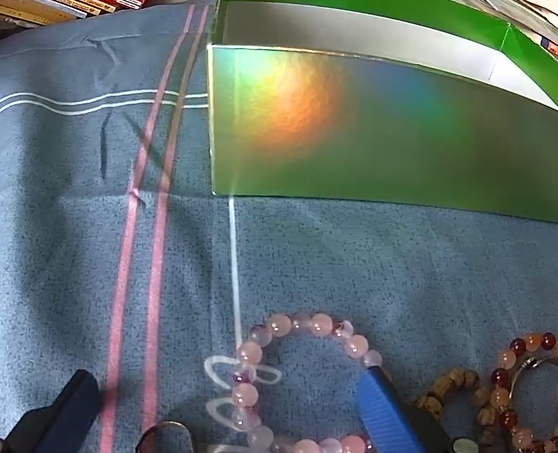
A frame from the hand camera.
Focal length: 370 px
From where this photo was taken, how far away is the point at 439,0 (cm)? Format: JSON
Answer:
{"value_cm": 26}
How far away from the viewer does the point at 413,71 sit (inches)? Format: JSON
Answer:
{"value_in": 5}
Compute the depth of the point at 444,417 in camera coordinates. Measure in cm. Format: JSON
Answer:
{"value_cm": 11}
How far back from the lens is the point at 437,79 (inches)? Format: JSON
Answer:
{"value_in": 5}
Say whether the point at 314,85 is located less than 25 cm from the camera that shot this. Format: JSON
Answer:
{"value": true}
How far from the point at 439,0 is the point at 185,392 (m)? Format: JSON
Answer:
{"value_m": 0.35}
